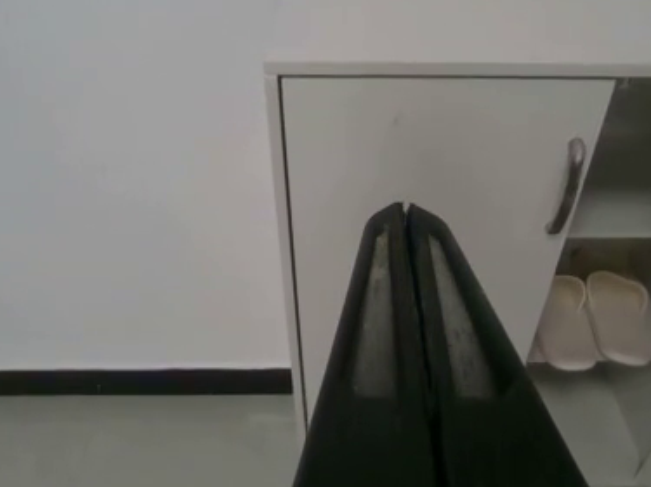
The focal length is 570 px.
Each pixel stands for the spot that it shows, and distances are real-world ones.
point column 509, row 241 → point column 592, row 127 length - 0.126 m
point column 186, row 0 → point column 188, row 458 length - 0.772 m
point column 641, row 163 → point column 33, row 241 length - 0.886 m
